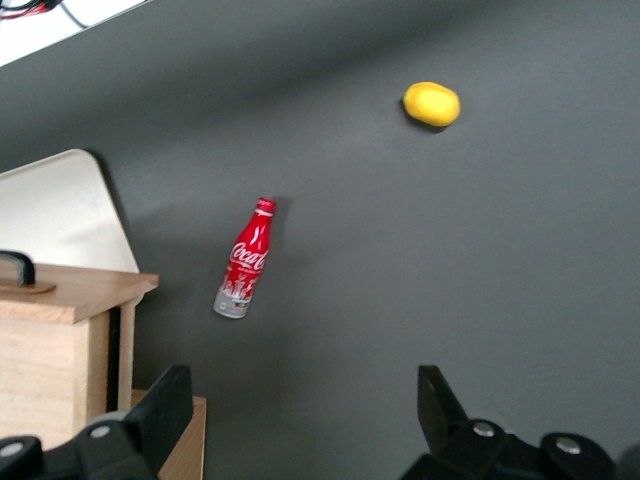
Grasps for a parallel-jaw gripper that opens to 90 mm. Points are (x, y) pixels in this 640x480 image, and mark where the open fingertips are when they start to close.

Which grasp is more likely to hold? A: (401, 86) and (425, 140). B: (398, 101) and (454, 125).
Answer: B

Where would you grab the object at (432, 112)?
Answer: [[419, 129], [440, 82]]

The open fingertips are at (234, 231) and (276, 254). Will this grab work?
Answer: Yes

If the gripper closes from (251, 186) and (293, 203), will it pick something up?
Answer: No

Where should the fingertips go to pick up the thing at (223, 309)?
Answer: [[228, 248], [270, 264]]

